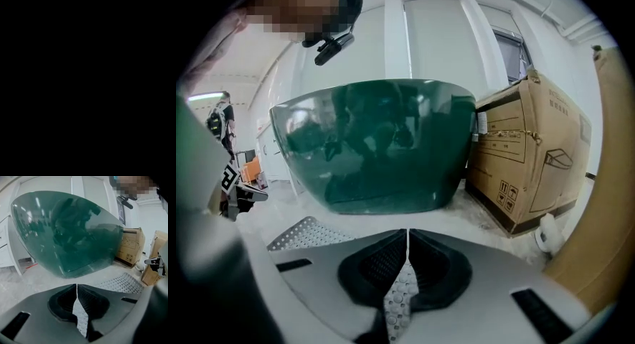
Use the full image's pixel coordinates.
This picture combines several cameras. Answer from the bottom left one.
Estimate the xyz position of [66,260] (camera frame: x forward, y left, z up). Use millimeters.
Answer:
(299, 110, -3)

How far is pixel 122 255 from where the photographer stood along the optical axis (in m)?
0.697

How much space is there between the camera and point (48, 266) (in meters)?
0.313

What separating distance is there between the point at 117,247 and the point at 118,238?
0.108 m

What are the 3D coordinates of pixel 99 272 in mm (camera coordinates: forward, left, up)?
(515, -166, -133)

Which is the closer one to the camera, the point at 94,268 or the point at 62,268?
the point at 62,268

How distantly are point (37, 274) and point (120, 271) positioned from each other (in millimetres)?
947

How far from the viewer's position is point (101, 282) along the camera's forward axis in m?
0.384

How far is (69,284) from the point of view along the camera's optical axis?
0.360 meters

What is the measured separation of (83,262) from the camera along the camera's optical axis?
367 millimetres

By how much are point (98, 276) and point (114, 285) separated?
0.539 ft

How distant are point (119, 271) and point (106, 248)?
35.4cm

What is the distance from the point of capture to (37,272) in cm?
43.6

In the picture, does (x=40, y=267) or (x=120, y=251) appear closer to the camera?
(x=40, y=267)

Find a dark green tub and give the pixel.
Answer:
[67, 231]

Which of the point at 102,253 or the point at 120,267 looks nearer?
the point at 102,253

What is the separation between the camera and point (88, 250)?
331mm

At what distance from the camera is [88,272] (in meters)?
0.470
